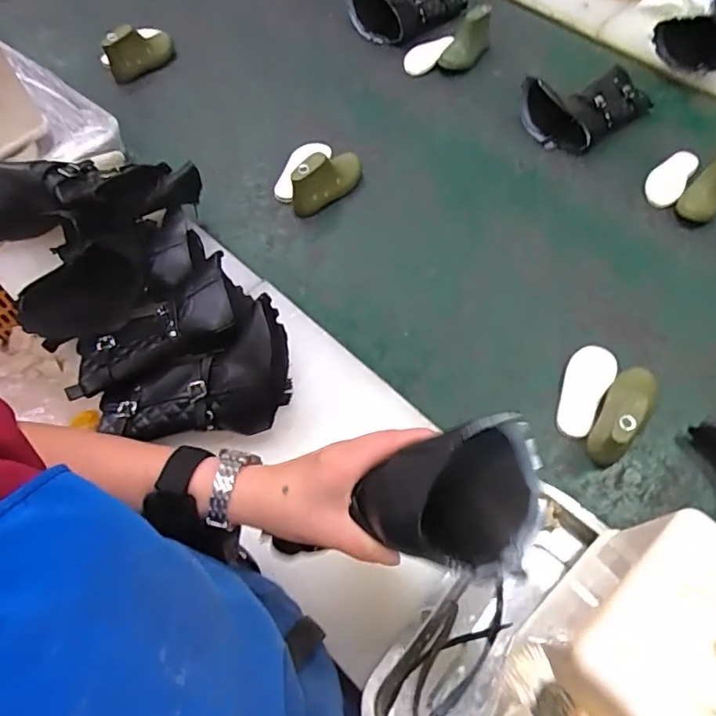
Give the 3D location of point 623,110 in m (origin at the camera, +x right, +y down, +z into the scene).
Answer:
(0.457, -0.428, 0.934)

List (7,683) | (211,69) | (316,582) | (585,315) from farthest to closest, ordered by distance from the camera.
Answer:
(211,69)
(585,315)
(316,582)
(7,683)

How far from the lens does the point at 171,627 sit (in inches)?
9.33

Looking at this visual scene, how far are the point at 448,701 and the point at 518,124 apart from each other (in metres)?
0.85

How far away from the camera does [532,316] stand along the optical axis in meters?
0.76

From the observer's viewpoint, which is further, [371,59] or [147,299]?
[371,59]

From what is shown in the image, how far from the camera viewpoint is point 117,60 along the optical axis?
0.95 metres

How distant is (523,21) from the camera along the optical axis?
993 mm

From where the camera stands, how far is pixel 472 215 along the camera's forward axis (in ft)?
2.69

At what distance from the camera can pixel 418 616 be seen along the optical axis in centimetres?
50.4

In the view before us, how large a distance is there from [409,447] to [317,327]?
1.142 feet

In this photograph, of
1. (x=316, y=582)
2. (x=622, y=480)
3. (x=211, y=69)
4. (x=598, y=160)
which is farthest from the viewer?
(x=211, y=69)

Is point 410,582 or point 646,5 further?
point 646,5

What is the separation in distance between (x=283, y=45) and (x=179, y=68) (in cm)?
20.6

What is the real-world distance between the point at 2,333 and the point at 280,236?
693 millimetres

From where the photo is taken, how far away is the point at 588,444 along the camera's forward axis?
2.088 ft

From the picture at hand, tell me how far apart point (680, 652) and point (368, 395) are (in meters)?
0.37

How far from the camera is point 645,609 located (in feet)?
1.21

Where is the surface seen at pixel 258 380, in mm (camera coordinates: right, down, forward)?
(-105, 24, 574)

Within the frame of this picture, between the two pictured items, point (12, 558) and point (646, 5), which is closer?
point (12, 558)

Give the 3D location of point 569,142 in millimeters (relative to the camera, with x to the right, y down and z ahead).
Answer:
(350, -355, 893)

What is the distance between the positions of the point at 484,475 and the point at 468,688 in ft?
0.79

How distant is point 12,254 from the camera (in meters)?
0.71
